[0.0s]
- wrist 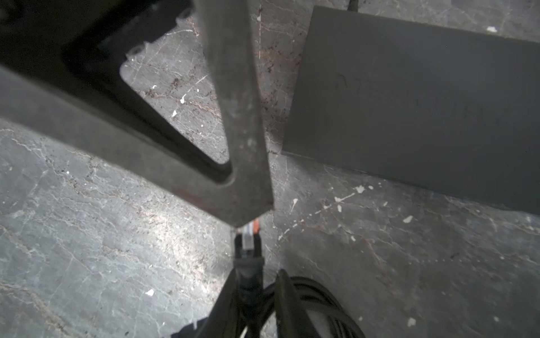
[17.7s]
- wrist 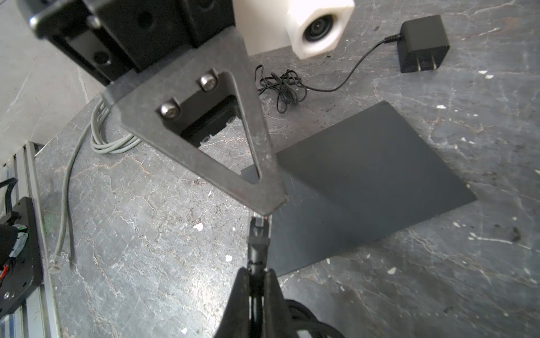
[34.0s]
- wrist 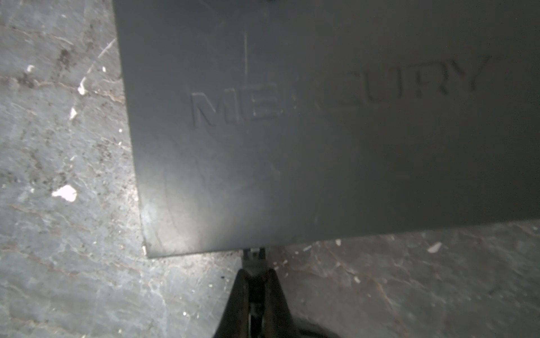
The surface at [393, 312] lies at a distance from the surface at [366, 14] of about 5.0 in.
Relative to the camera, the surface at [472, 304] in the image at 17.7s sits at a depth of 5.0 in.
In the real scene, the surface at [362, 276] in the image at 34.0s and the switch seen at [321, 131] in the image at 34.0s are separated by 2.9 in, point to point.
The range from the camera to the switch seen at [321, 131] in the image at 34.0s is 2.7 in.
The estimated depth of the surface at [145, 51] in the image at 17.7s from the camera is 3.0 in.
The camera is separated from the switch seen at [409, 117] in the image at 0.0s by 4.7 in.
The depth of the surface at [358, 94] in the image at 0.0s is 4.8 in.
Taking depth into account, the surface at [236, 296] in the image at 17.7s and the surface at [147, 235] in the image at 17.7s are 8.6 in apart.
